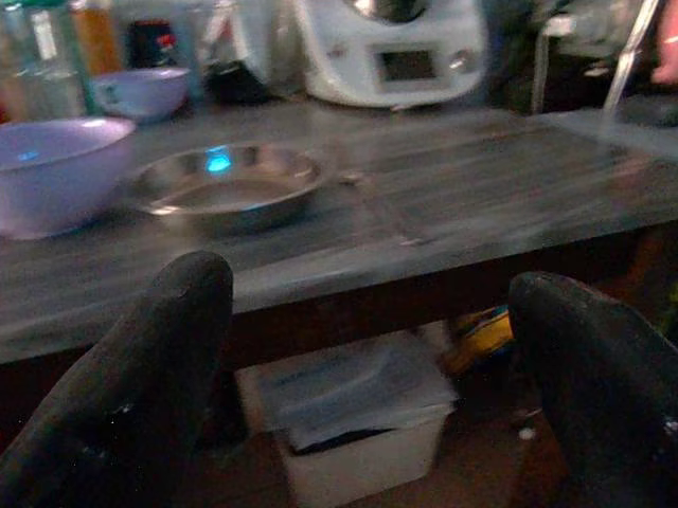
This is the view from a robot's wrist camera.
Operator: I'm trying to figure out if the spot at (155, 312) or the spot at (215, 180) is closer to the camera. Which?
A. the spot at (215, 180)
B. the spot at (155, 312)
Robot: B
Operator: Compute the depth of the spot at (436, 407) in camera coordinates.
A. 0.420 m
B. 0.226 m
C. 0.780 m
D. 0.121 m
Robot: C
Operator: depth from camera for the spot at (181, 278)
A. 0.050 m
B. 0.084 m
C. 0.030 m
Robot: B
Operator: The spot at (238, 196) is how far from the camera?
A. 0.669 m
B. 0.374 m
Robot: B
